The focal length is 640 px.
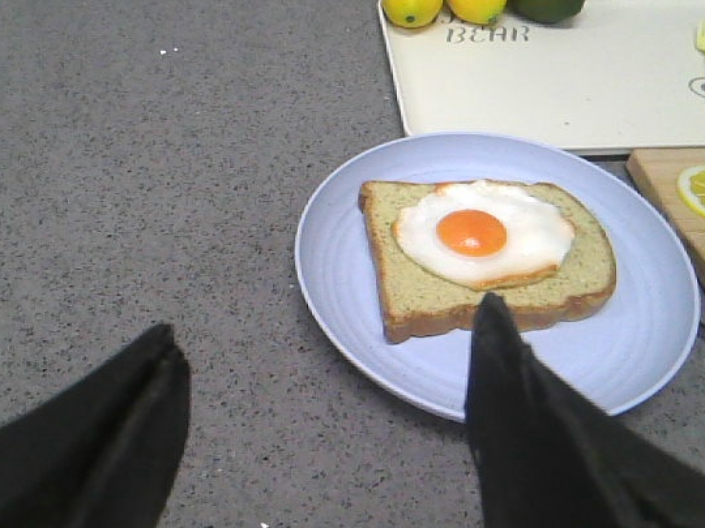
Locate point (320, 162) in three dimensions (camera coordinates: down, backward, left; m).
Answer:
(-0.076, -0.472, 0.024)

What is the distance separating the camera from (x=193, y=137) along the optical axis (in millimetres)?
487

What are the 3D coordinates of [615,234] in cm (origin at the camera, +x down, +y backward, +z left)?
(-1.9, -40.8, -16.6)

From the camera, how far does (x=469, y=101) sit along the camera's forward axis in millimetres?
527

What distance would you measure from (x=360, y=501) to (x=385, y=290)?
0.363ft

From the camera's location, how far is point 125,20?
612mm

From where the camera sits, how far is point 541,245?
1.205ft

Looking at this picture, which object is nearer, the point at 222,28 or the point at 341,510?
the point at 341,510

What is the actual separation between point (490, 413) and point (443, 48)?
20.94 inches

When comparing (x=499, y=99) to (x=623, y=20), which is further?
(x=623, y=20)

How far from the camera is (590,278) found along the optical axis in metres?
0.368

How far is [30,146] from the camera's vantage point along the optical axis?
47.3 cm

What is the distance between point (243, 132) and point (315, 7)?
22.3 centimetres

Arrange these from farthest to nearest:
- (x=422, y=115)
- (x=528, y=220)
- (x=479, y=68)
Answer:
(x=479, y=68) → (x=422, y=115) → (x=528, y=220)

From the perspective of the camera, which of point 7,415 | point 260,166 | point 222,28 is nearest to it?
point 7,415

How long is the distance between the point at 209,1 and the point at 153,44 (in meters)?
0.098

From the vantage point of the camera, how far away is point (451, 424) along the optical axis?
0.331 metres

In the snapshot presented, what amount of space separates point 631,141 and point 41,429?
1.638 ft

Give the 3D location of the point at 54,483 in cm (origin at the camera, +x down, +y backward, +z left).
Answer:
(2.3, -7.0, 3.2)

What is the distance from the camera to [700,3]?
65.7 cm

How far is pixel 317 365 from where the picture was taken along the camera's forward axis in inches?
13.83

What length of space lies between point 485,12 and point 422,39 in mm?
64

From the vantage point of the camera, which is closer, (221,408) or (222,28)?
(221,408)
